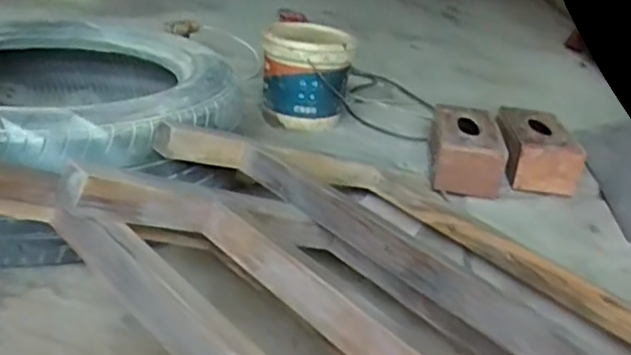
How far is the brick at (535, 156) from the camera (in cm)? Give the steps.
Endpoints: (543, 111), (543, 193)
Physical size ≈ 17.8 cm
Size in the image = 193 - 111 = 82 px
Focal length ≈ 640 px
Depth = focal length × physical size / size in the image = 640 × 17.8 / 82 = 138.9 cm
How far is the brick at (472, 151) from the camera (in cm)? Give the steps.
Endpoints: (468, 108), (468, 196)
Physical size ≈ 18.4 cm
Size in the image = 196 - 108 = 88 px
Depth = focal length × physical size / size in the image = 640 × 18.4 / 88 = 133.8 cm
